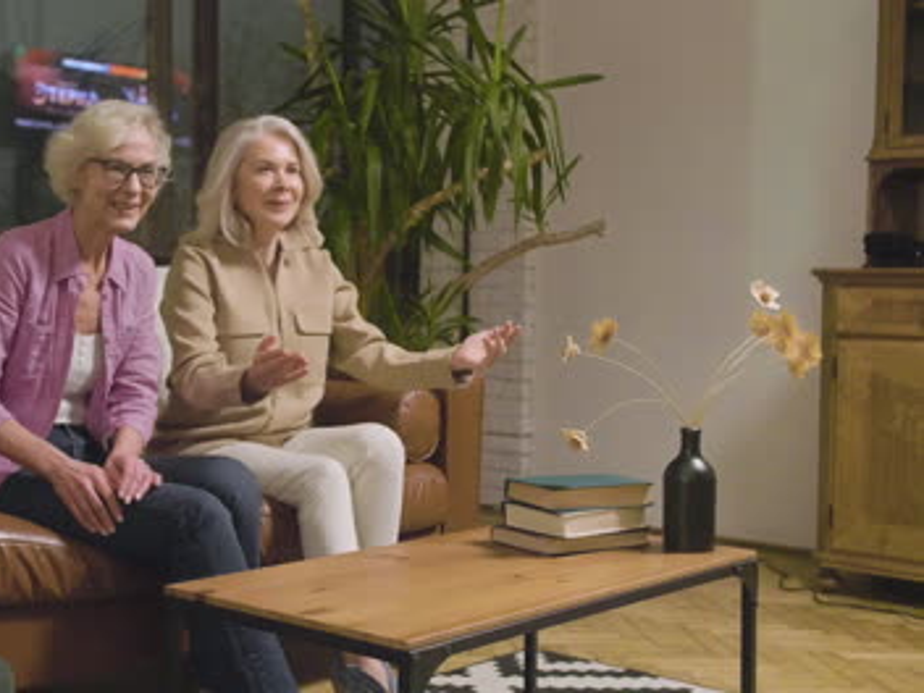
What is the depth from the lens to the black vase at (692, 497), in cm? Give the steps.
Edges: (689, 427), (688, 552)
Physical size across the line of sight ≈ 20.5 cm
Apparent size = √((689 - 688)² + (552 - 427)²) = 125 px
Focal length ≈ 1400 px
Depth = focal length × physical size / apparent size = 1400 × 20.5 / 125 = 229.6 cm
